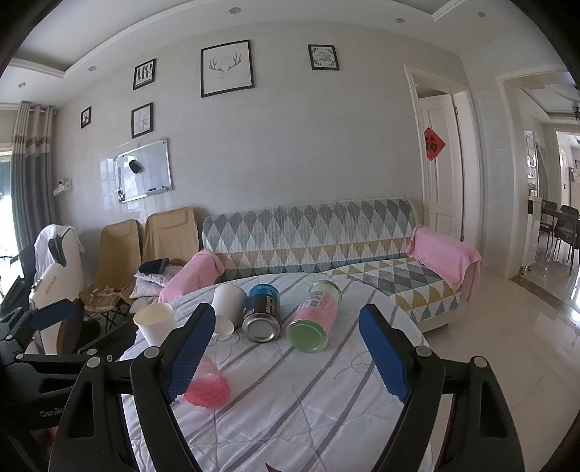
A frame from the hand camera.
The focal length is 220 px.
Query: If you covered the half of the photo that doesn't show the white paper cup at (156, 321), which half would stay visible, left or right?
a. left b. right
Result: a. left
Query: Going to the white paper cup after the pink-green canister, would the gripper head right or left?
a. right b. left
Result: b. left
